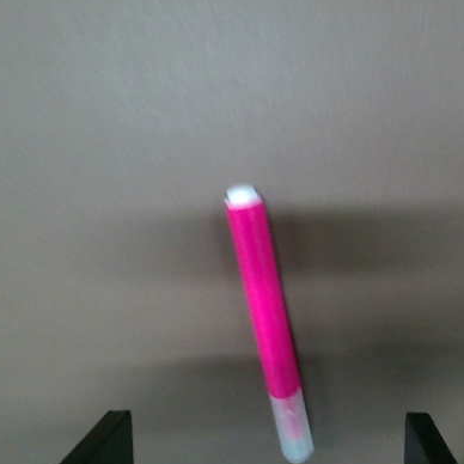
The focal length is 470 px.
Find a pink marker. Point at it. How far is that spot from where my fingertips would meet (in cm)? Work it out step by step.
Where the fingertips would meet: pixel (270, 423), depth ≈ 16.4 cm
Pink marker: pixel (267, 321), depth ≈ 20.7 cm
Ahead = object depth − fingertip depth = 20.7 − 16.4 = 4.3 cm
Right of the fingertips ≈ -0.4 cm
Down from the fingertips ≈ -3.0 cm
Straight-line distance = √(ahead² + right² + down²) = √(4.3² + (-0.4)² + (-3.0)²) = 5.3 cm
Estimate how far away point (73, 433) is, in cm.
22.2
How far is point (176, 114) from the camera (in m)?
0.193
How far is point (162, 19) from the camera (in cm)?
18.5
